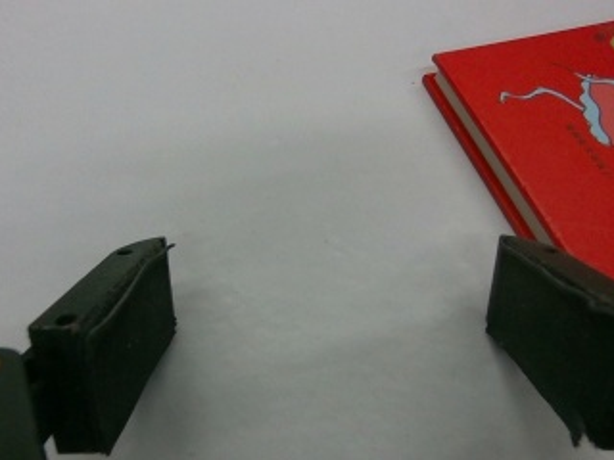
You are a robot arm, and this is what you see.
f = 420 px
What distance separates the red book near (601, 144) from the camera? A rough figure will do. 5 inches
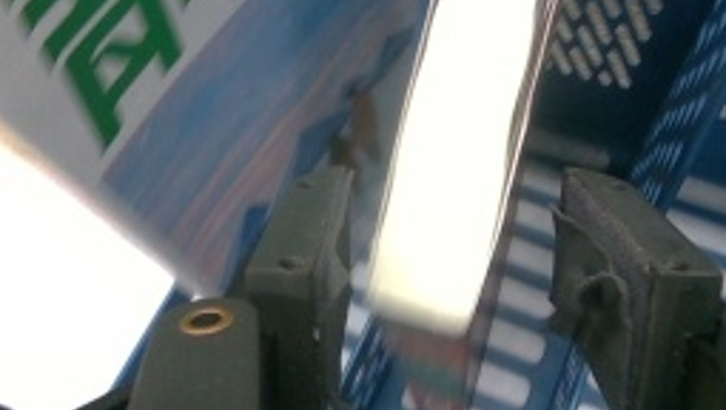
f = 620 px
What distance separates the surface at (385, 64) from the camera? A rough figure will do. 11 inches
